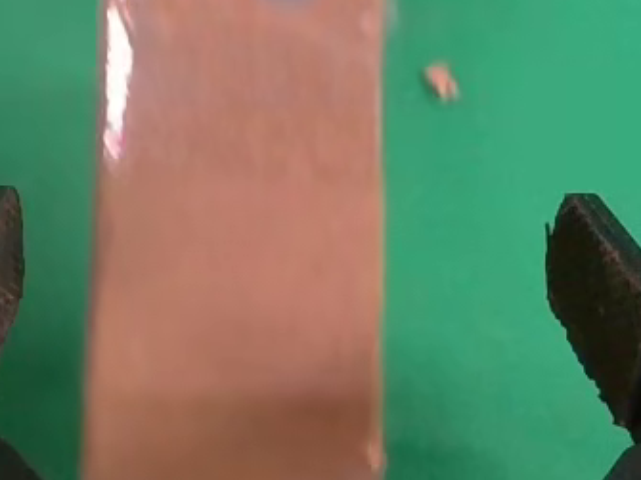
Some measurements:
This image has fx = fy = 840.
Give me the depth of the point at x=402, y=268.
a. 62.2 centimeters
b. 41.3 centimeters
b
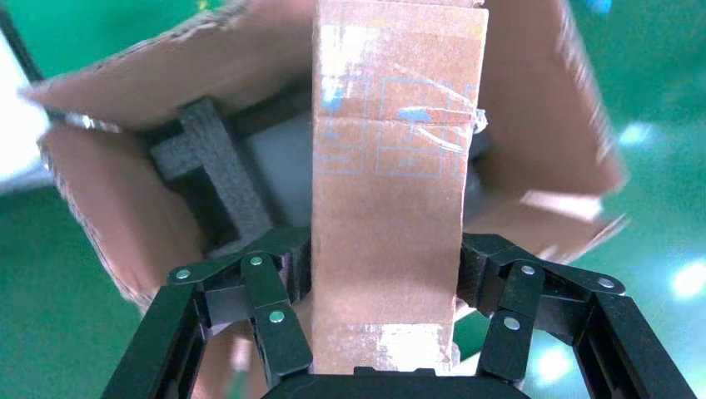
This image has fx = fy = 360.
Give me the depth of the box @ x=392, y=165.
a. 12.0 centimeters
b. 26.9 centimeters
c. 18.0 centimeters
a
